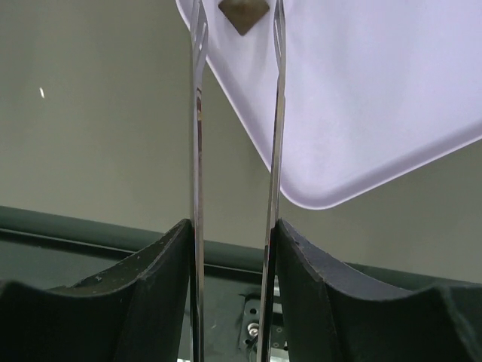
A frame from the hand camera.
Moving straight along its axis, the tool tip reaches the level of the dark chocolate at <243, 11> after 14.0cm.
In the left-right direction, the dark chocolate at <243, 11> is displaced from the claw by 0.6cm right.
